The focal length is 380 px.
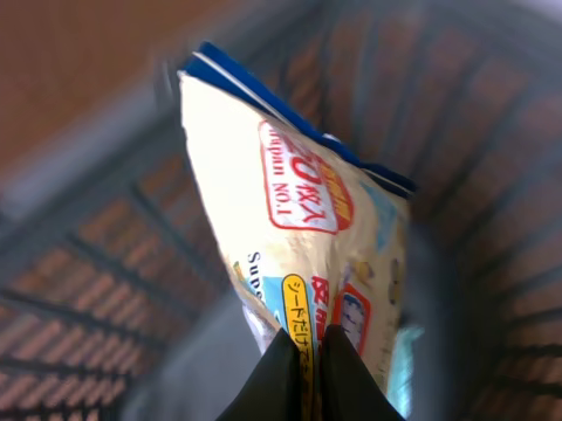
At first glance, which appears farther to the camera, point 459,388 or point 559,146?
point 459,388

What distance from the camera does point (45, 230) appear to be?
0.563 ft

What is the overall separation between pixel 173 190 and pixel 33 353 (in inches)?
4.86

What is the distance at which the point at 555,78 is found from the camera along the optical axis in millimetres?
192

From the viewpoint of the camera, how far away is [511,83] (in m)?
0.212

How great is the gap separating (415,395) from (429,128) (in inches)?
9.04

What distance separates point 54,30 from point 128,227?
14.3 centimetres

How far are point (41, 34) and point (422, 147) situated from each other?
27.9 centimetres

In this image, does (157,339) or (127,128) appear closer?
(127,128)

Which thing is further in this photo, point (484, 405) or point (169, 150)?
point (484, 405)

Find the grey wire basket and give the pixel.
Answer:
(59, 222)

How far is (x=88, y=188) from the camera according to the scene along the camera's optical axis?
0.174m

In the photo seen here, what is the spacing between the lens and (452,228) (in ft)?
1.141

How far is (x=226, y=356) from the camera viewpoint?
0.349m

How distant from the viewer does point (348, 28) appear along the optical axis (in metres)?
0.228

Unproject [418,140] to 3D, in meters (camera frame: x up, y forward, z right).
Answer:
(0.057, 0.305, 0.113)

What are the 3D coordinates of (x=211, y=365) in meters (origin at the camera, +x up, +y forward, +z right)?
(-0.140, 0.347, -0.062)

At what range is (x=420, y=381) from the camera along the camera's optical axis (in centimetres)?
32.7
